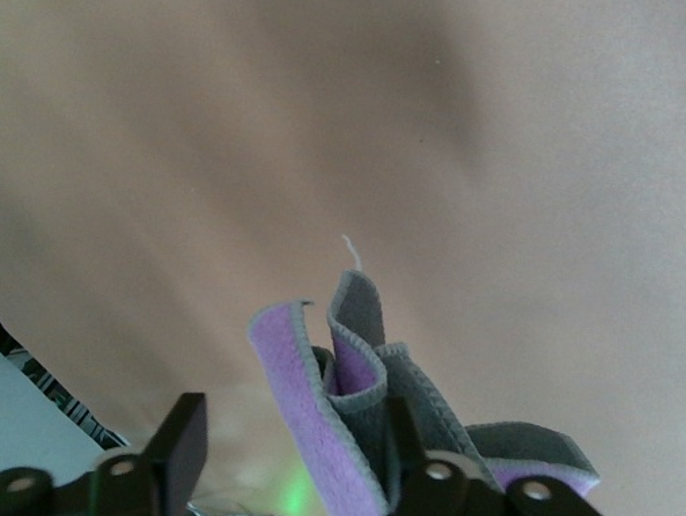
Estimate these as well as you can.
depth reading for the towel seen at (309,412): 16.1 centimeters
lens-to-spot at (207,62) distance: 40.3 centimeters
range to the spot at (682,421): 50.2 centimeters
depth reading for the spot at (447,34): 34.9 centimeters
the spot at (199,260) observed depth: 54.0 centimeters
